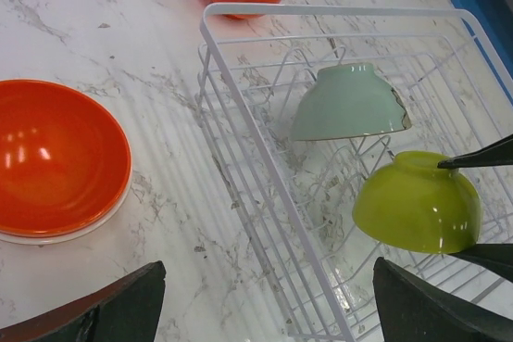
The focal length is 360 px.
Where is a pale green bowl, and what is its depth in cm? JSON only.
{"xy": [350, 102], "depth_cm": 31.9}
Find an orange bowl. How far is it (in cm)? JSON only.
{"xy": [51, 153], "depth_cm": 28.0}
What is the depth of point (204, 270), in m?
0.33
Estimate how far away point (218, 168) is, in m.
0.37
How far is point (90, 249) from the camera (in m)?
0.29
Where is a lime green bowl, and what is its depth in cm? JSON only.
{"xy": [416, 206], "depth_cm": 28.0}
